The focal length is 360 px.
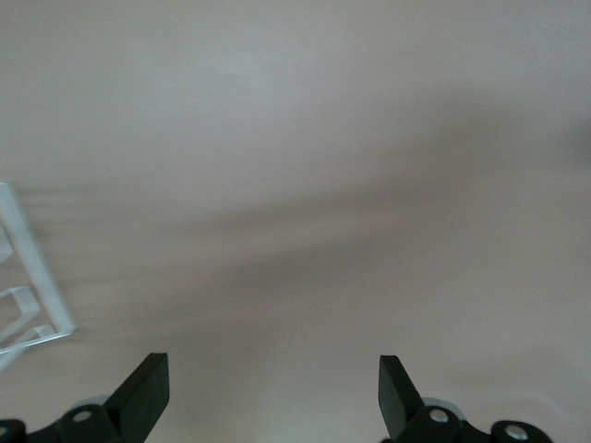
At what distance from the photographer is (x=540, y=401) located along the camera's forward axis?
665 mm

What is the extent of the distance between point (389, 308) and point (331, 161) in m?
0.256

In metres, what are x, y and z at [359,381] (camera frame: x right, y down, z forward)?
(0.104, 0.266, 0.606)

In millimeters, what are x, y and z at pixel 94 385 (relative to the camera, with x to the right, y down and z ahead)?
(-317, 249, 552)

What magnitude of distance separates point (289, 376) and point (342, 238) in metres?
0.247

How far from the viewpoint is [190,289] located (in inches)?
20.91

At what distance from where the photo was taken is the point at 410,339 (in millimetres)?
597

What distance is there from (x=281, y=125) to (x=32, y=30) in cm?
31.8

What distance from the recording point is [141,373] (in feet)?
0.458

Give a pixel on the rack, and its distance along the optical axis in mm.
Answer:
(28, 295), 504 mm

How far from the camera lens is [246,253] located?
52.7cm

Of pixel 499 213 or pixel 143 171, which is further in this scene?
pixel 499 213

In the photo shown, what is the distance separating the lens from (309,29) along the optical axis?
46.3 cm

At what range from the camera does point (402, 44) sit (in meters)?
0.481

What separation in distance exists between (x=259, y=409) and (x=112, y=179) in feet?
1.413

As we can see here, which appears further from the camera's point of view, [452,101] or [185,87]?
[452,101]

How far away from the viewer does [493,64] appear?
1.643 ft

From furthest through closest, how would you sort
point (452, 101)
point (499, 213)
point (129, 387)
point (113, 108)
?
1. point (499, 213)
2. point (452, 101)
3. point (113, 108)
4. point (129, 387)
